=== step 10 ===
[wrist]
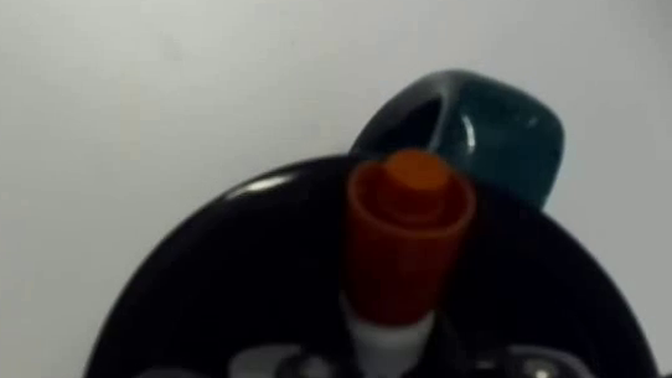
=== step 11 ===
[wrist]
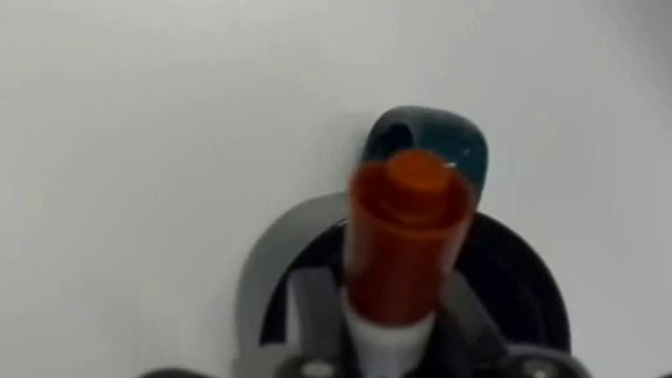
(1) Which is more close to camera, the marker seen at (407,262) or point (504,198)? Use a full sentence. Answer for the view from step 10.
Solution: The nearer to the camera, of the marker seen at (407,262) and point (504,198), is the marker seen at (407,262).
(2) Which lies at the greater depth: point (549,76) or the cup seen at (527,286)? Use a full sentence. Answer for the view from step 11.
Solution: Comparing how far point (549,76) and the cup seen at (527,286) are from the camera, the farther is point (549,76).
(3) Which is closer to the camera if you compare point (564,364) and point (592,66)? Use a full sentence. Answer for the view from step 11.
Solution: Checking point (564,364) against point (592,66), the one with less depth is point (564,364).
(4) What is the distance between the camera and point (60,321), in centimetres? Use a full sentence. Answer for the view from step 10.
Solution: From where the picture was taken, point (60,321) is about 22.3 cm away.
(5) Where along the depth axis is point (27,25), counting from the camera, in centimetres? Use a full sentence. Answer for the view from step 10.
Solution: The depth of point (27,25) is 23.0 cm.
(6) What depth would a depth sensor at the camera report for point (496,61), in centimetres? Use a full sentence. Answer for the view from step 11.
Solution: The camera sees point (496,61) at a depth of 39.7 cm.
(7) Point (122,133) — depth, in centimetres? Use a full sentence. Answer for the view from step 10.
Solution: Seen from the camera, point (122,133) lies at a depth of 23.3 cm.
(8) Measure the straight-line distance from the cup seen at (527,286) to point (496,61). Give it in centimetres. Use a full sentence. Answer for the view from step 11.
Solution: The Euclidean distance from the cup seen at (527,286) to point (496,61) measures 11.1 cm.
